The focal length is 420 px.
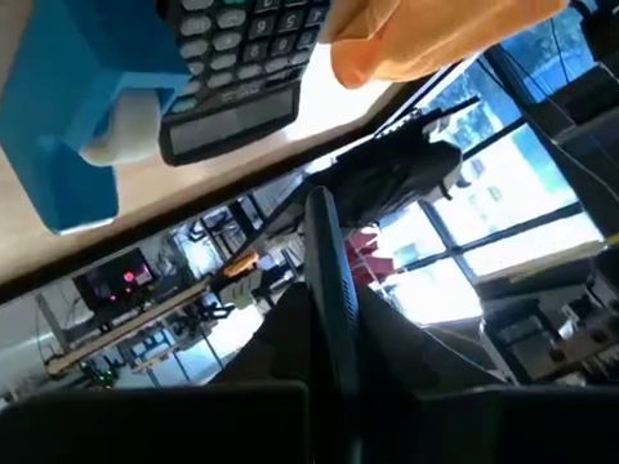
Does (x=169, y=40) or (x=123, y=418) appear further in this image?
(x=169, y=40)

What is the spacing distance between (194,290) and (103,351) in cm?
79.2

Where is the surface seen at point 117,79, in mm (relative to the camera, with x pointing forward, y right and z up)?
(162, -76, 60)

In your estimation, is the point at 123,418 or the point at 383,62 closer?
the point at 123,418

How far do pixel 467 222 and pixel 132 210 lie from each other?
15.287 feet

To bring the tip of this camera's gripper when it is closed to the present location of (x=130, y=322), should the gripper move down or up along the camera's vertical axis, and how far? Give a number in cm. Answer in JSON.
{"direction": "down", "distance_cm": 67.3}

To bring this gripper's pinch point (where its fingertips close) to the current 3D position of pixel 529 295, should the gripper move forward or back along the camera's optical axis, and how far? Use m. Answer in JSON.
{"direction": "forward", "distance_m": 0.094}

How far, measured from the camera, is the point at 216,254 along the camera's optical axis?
393.7cm

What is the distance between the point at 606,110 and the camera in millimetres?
804

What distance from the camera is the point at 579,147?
10.880 ft

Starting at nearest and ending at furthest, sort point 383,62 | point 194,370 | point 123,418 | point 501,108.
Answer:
point 123,418 → point 383,62 → point 501,108 → point 194,370

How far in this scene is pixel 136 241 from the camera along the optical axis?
52.3 cm

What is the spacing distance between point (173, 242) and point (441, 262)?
3163 millimetres

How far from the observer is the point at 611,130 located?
3.089 metres

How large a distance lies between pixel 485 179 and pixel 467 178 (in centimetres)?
20.5

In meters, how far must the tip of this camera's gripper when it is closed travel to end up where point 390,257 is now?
5.672

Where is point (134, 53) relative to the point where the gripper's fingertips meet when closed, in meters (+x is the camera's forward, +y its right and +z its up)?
(0.059, -0.079, 0.092)

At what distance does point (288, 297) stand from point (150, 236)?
48.1 centimetres

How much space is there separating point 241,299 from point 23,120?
2.235 m

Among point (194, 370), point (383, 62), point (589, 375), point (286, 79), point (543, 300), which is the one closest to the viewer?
point (589, 375)

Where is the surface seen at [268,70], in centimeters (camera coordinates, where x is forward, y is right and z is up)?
(27.6, -2.7, 10.7)

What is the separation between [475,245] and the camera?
4.711 m

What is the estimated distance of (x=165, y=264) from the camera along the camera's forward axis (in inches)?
142.05

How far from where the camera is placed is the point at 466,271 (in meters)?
4.931

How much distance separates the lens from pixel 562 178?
11.936ft

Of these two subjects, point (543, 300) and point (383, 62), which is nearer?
point (543, 300)

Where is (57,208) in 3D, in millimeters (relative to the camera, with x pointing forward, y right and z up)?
(216, -133, 13)
